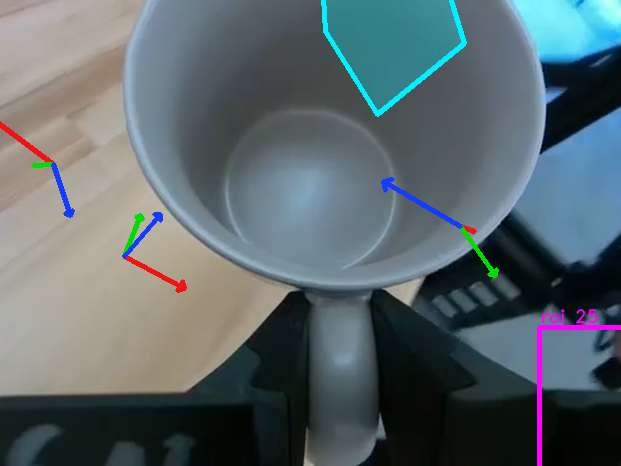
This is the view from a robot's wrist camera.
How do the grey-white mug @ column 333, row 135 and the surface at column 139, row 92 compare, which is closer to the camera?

That would be the surface at column 139, row 92.

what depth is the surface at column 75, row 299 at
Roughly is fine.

Close to 207 millimeters.

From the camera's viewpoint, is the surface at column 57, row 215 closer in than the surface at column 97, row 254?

no

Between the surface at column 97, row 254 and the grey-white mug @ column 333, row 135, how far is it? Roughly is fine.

149 millimeters or so.

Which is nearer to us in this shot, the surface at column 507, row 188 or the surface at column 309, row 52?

Should be the surface at column 507, row 188.

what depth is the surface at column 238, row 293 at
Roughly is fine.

It's about 249 millimeters away.

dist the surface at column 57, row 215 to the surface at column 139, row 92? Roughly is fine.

The distance is about 321 millimeters.

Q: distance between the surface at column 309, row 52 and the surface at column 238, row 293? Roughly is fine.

That's roughly 155 millimeters.

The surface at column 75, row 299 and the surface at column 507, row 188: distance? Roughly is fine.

Just about 203 millimeters.

